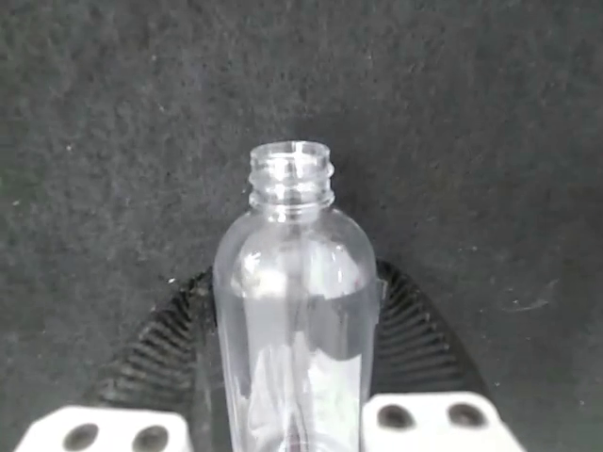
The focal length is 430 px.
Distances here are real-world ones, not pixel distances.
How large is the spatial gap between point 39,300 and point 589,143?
16.7 centimetres

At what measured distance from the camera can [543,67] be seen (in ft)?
0.356

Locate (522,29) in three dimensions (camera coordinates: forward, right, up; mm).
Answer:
(105, 56, 47)

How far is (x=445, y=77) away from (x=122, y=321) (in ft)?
0.391

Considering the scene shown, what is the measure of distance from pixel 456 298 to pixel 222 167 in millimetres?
82

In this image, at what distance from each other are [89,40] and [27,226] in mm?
56

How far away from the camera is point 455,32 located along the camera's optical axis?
4.13 inches

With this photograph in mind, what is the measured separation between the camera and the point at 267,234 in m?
0.110

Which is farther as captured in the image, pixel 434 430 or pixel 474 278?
pixel 474 278

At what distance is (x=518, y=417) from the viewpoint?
0.501 feet

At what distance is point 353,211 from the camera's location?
12.2cm

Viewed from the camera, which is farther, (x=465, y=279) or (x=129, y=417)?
(x=465, y=279)

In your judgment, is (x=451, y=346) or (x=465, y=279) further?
(x=465, y=279)

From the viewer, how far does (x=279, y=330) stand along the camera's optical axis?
0.359 ft

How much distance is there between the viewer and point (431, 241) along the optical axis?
12.6 centimetres

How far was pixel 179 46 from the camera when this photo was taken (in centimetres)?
10.6

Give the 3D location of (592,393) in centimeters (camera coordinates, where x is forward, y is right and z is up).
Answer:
(14.8, 10.3, -5.9)
